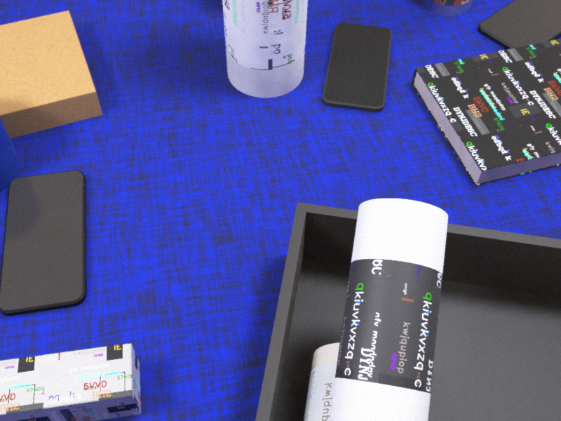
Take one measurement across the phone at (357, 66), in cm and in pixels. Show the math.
Physical span ≈ 6.9 cm
Edges: (328, 63), (388, 70)
Span in pixels = sqrt((388 - 328)^2 + (70 - 63)^2) = 60 px
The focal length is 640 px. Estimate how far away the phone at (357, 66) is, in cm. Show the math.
Depth = focal length * physical span / span in pixels = 640 * 6.9 / 60 = 73.6 cm
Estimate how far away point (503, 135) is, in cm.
64.9
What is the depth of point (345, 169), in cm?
65.1
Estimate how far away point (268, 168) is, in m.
0.65
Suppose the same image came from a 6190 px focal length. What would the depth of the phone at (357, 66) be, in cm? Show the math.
Depth = focal length * physical span / span in pixels = 6190 * 6.9 / 60 = 711.9 cm
